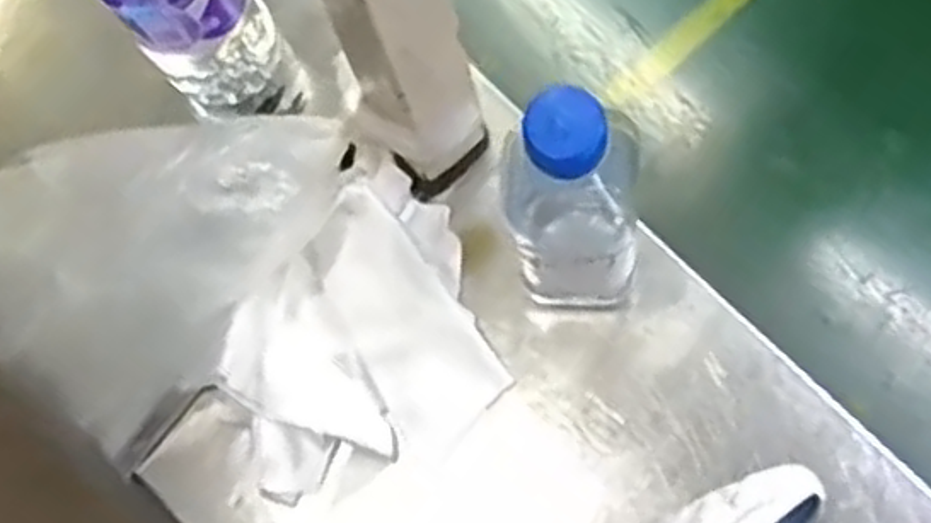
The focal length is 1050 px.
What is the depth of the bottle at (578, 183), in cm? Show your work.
Edges: (568, 84), (564, 309)
Actual span: about 10.3 cm
Span in pixels = sqrt((568 - 564)^2 + (309 - 84)^2) = 225 px
Depth = focal length * actual span / span in pixels = 1050 * 10.3 / 225 = 48.1 cm
